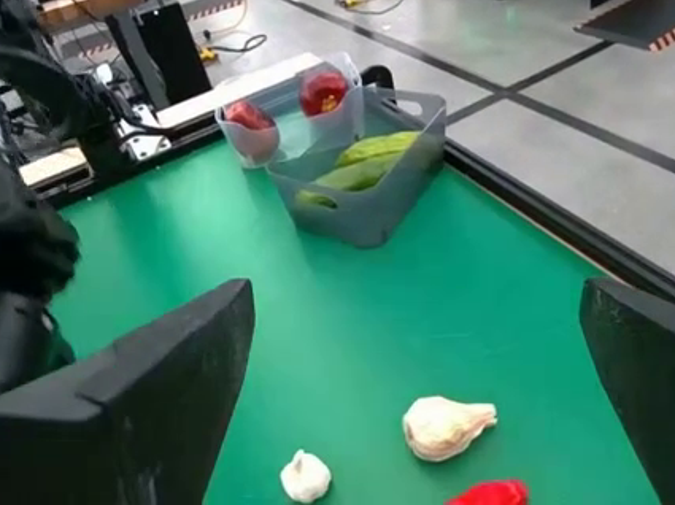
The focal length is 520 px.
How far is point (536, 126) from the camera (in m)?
2.214
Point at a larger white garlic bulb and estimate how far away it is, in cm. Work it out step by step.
Pixel: (442, 423)
Opposite edges: (404, 429), (483, 429)
Size in the image = 483 − 404 = 79 px
Actual size ≈ 5.7 cm
Depth = focal length × actual size / size in the image = 520 × 5.7 / 79 = 37.5 cm
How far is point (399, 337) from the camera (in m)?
0.456
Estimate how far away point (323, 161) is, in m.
0.650
